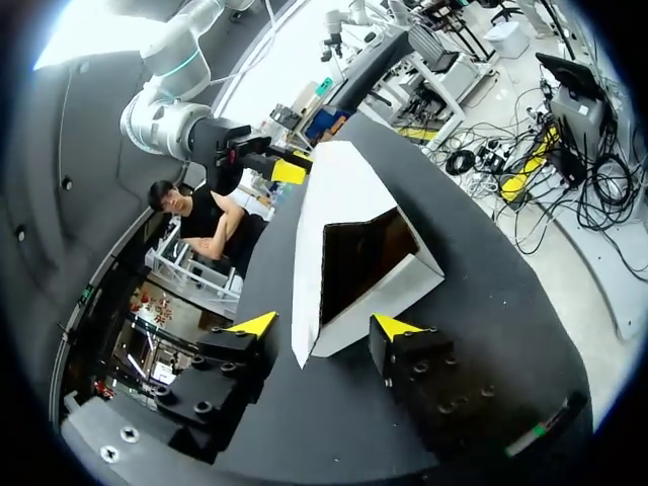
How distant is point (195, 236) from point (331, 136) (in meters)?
3.415

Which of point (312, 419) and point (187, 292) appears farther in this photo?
point (187, 292)

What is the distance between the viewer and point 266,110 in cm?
394.3

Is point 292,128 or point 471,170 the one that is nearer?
point 471,170

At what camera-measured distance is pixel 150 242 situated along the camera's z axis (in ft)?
11.083

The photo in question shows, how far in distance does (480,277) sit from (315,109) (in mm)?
4509

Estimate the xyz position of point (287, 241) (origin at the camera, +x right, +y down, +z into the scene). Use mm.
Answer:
(-89, 8, 490)

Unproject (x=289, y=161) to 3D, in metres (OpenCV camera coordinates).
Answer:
(-0.053, -0.110, 0.292)

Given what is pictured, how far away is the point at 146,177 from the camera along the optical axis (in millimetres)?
2995

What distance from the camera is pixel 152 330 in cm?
224.1

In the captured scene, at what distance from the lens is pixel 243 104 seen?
3.782 meters

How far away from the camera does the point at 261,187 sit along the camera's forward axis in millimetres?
4623

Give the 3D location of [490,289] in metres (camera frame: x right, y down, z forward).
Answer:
(0.098, 0.030, 0.097)

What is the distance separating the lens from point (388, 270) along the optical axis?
178mm

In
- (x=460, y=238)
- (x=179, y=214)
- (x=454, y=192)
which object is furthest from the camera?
(x=179, y=214)

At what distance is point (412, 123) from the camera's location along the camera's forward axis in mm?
1639

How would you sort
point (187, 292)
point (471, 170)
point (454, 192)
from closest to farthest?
1. point (454, 192)
2. point (471, 170)
3. point (187, 292)

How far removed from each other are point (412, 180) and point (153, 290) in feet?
12.286

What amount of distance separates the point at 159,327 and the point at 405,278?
3.580 m

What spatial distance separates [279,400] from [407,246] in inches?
9.54

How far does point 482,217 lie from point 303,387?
0.236 m

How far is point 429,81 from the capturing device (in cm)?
99.6

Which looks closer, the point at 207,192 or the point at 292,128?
the point at 207,192
